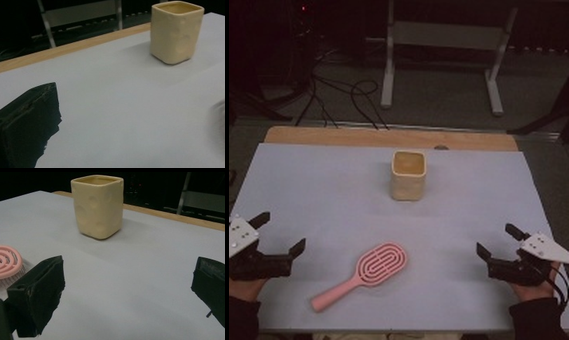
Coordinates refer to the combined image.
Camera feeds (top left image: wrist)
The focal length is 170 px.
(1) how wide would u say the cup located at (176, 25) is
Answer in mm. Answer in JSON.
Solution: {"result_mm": 100}
